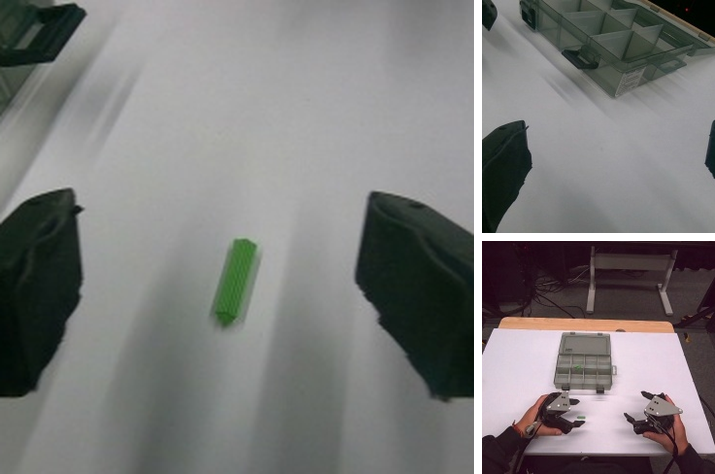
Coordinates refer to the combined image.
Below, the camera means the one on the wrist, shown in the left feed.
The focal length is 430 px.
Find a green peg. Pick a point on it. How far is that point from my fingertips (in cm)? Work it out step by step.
Where the fingertips would meet: at (210, 218), depth: about 10.8 cm
Green peg: at (233, 283), depth: about 12.3 cm
Forward = object depth - fingertip depth = 12.3 - 10.8 = 1.5 cm
Right of the fingertips: about 0.8 cm
Down from the fingertips: about 1.8 cm
Straight-line distance = sqrt(forward^2 + right^2 + down^2) = sqrt(1.5^2 + 0.8^2 + 1.8^2) = 2.5 cm
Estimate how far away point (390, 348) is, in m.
0.114
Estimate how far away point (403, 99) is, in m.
0.159
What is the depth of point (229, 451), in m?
0.104
